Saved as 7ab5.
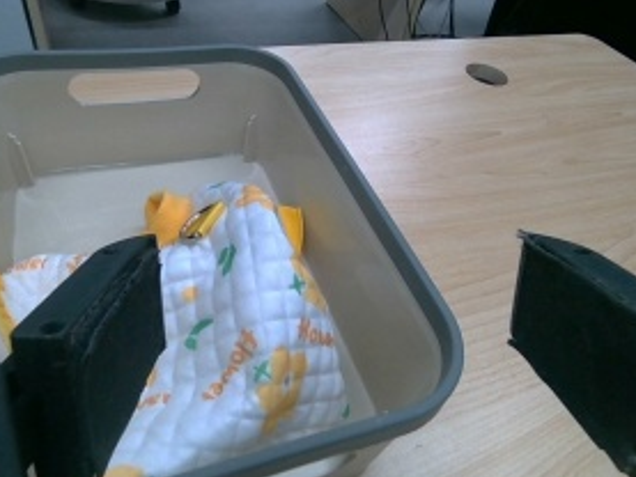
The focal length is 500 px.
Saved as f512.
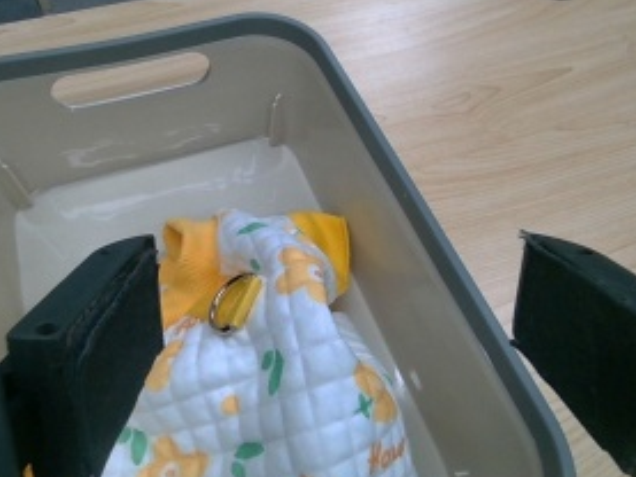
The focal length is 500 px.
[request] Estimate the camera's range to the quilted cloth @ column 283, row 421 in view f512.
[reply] About 15.6cm
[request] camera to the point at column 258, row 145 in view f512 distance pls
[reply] About 32.3cm
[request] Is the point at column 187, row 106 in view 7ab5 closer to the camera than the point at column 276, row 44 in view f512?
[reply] Nope
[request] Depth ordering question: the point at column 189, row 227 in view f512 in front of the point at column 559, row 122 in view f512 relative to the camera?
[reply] Yep
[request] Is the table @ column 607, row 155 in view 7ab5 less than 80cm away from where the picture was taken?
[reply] Yep
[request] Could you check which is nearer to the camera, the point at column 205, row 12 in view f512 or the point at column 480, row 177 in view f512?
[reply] The point at column 480, row 177 in view f512
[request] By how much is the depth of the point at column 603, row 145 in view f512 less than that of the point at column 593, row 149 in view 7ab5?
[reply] 12.9cm
